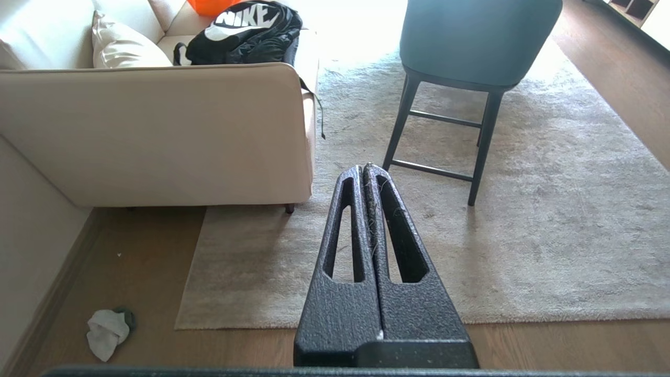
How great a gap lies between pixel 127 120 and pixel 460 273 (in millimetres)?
1112

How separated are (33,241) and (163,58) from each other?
0.69 m

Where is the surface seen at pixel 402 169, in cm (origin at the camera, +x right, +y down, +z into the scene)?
(28.8, -9.6, 145.7)

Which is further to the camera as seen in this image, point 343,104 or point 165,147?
point 343,104

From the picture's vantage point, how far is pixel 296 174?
1.07m

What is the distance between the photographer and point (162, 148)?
96.7 cm

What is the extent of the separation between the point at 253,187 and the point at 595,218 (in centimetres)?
129.3

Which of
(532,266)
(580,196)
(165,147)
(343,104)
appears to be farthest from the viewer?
(343,104)

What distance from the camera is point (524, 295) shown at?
1103 mm

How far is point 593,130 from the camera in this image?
159.8 centimetres

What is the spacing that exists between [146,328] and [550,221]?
1.47 metres

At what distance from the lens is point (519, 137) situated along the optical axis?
156.7 cm

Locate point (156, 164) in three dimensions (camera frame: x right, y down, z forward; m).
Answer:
(-0.540, -0.082, 1.016)

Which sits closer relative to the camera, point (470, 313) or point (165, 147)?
point (165, 147)

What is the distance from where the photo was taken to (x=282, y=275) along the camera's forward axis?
3.794 feet

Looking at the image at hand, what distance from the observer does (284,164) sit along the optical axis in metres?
1.03

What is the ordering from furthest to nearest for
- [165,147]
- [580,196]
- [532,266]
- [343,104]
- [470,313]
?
[343,104] → [580,196] → [532,266] → [470,313] → [165,147]

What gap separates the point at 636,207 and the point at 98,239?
2.09 meters

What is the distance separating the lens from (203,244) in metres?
1.23

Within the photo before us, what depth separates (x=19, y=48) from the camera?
32.39 inches

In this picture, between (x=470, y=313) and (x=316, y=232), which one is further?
(x=316, y=232)

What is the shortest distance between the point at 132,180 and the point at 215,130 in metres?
0.37

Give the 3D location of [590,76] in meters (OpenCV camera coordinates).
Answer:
(1.436, -0.650, 1.886)
